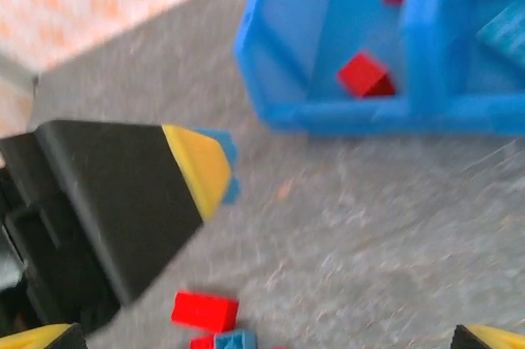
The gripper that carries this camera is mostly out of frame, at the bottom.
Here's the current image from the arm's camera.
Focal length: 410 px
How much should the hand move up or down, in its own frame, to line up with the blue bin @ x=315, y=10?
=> Up 0.057 m
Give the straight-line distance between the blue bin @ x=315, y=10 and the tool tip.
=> Roughly 0.409 m
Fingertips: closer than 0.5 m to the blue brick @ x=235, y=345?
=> Yep
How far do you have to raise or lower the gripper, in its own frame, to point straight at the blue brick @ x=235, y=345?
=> Down 0.201 m
